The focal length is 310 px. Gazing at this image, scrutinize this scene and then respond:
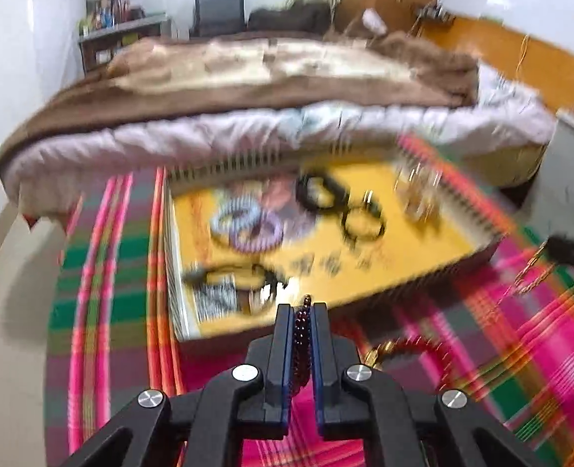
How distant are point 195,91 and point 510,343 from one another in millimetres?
893

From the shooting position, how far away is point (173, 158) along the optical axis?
0.634 m

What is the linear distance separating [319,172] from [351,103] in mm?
505

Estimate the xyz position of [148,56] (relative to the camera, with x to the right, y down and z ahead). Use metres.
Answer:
(-0.543, -0.676, 0.960)

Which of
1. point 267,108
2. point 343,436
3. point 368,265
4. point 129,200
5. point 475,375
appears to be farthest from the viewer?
point 267,108

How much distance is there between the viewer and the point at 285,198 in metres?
0.356

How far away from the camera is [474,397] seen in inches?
7.21

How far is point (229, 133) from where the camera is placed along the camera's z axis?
2.105 feet

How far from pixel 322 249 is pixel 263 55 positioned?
1169 millimetres

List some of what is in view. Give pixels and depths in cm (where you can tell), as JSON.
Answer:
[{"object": "desk", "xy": [117, 282], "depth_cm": 26.5}, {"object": "dark bead bracelet", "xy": [301, 332]}, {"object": "tray", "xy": [408, 282], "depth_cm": 23.7}]

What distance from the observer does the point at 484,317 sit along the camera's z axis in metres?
0.238

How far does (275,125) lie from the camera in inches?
25.97

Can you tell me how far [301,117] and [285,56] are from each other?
765 millimetres

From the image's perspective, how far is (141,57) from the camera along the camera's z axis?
94.3 cm

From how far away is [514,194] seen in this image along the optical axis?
973 millimetres

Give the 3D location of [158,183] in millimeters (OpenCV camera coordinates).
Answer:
(-175, -67, 388)

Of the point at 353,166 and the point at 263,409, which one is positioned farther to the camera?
the point at 353,166

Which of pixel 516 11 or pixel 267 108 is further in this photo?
pixel 516 11
